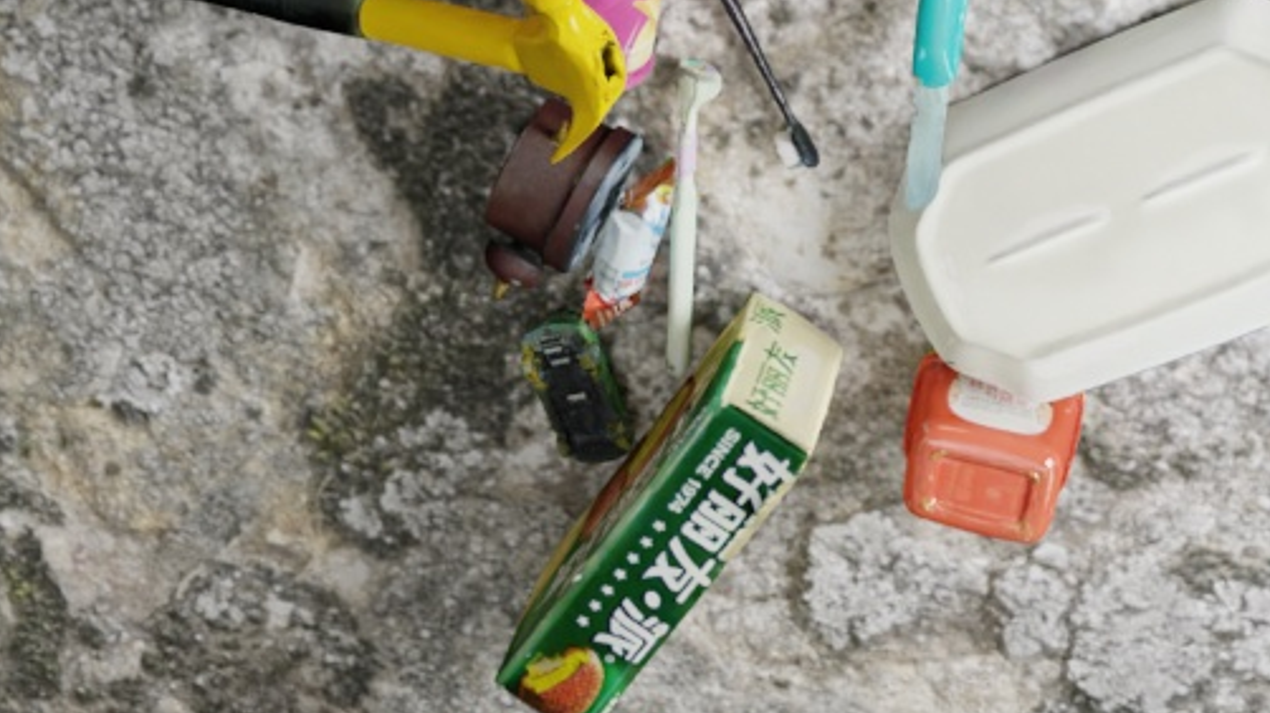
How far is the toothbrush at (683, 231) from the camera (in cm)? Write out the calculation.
Edge pixels: (703, 61), (667, 365)
Real span parallel to the image plane ≈ 16.4 cm
Apparent span = √((703 - 667)² + (365 - 61)²) = 306 px
Focal length ≈ 2320 px
Depth = focal length × real span / apparent span = 2320 × 16.4 / 306 = 124.3 cm
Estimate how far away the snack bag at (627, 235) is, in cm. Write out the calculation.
Edge pixels: (664, 160), (599, 329)
Real span parallel to the image plane ≈ 9.6 cm
Apparent span = √((664 - 599)² + (329 - 160)²) = 181 px
Depth = focal length × real span / apparent span = 2320 × 9.6 / 181 = 123.0 cm
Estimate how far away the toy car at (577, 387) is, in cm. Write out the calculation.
Edge pixels: (549, 318), (615, 460)
Real span parallel to the image plane ≈ 8.7 cm
Apparent span = √((615 - 549)² + (460 - 318)²) = 157 px
Depth = focal length × real span / apparent span = 2320 × 8.7 / 157 = 128.6 cm
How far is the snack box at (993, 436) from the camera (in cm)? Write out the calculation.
Edge pixels: (905, 430), (1068, 475)
Real span parallel to the image plane ≈ 8.9 cm
Apparent span = √((1068 - 905)² + (475 - 430)²) = 169 px
Depth = focal length × real span / apparent span = 2320 × 8.9 / 169 = 122.2 cm
